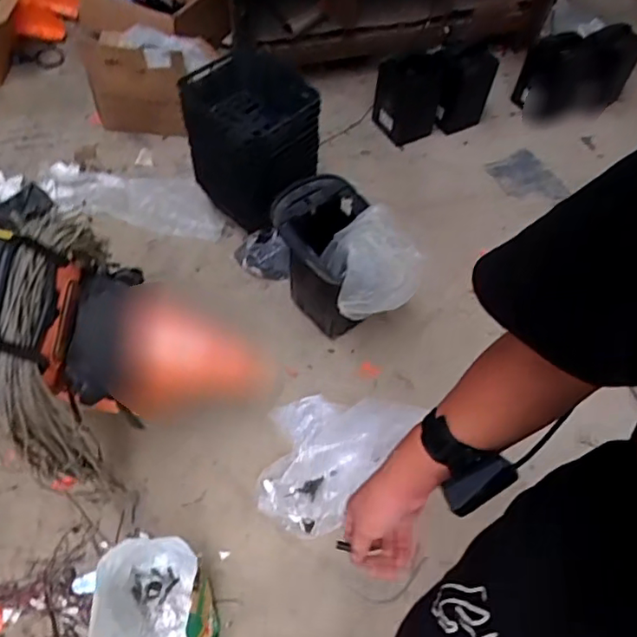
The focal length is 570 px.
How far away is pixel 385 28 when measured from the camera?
7.962ft

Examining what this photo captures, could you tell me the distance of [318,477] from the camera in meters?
1.403

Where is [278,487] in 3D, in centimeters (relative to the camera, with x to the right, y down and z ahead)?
(-9.7, 41.0, 139.1)

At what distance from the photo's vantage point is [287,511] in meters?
1.361

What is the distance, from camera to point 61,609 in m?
1.226

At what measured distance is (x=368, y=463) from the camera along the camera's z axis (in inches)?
55.67

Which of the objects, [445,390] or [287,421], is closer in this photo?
[287,421]

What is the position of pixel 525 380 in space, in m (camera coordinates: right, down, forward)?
(0.175, 0.052, 0.484)

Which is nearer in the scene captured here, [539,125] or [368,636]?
[368,636]

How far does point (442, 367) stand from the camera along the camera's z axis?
5.716 ft

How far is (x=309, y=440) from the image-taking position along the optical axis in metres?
1.428

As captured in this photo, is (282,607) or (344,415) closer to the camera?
(282,607)

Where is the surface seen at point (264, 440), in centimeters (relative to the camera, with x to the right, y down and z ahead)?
(-13.5, 30.8, 144.2)

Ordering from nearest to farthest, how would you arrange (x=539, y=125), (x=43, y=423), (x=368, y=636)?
(x=43, y=423)
(x=368, y=636)
(x=539, y=125)

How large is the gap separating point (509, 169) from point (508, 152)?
0.087 meters

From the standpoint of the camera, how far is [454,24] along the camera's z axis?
7.886ft

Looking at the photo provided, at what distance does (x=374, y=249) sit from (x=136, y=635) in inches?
39.43

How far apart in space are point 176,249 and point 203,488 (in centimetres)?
80.5

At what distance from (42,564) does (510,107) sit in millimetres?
2274

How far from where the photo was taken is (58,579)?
126.3 cm

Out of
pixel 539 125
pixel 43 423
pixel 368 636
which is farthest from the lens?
pixel 539 125

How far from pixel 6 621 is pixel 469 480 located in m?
1.151

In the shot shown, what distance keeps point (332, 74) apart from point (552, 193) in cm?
98.4
